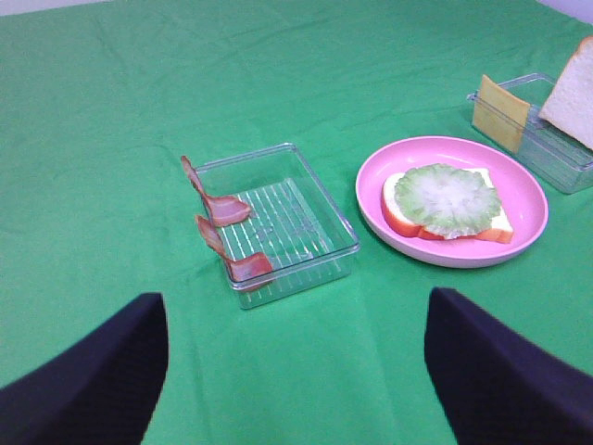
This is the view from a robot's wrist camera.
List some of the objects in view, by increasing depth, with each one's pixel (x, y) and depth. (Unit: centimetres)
- pink ham slice: [257, 263]; 48.7 cm
- white bread slice: [501, 230]; 49.2 cm
- clear plastic tray: [308, 242]; 51.2 cm
- green lettuce leaf: [449, 202]; 51.6 cm
- pink plate: [525, 203]; 53.1 cm
- pink ham slice: [224, 210]; 54.8 cm
- clear plastic tray: [556, 157]; 55.2 cm
- yellow cheese slice: [500, 115]; 61.3 cm
- white bread slice: [569, 107]; 63.1 cm

